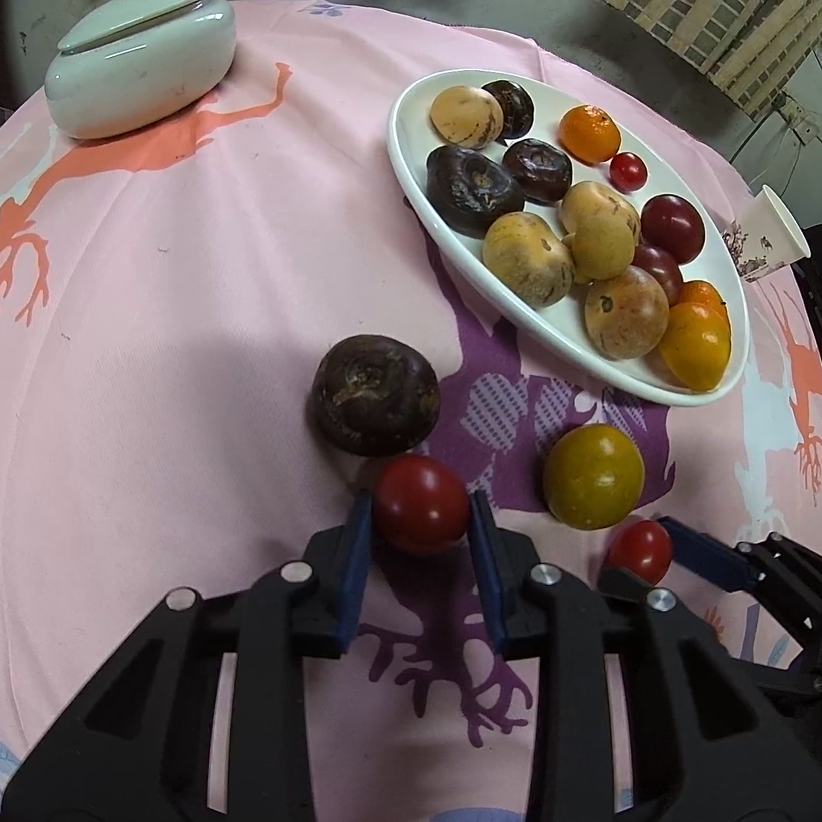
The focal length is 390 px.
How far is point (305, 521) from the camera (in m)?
0.119
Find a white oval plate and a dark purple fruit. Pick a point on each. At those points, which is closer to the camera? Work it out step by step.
White oval plate: at (413, 129), depth ≈ 16.7 cm
Dark purple fruit: at (375, 395), depth ≈ 12.0 cm
Compare the depths: 12.0 < 16.7
Answer: dark purple fruit
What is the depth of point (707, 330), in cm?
13.5
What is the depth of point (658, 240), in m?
0.165
